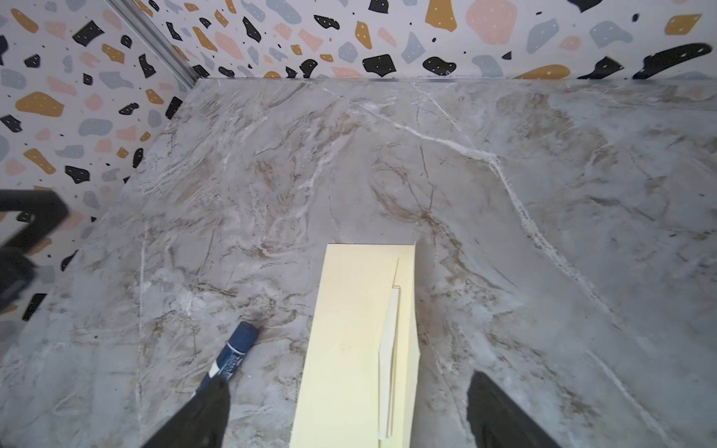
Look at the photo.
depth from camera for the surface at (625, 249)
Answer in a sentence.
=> It's about 10 in away.
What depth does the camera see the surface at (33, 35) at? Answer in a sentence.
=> It's 19 in away.
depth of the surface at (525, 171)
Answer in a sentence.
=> That's 13 in.
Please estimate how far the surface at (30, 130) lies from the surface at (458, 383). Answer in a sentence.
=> It's about 32 in.
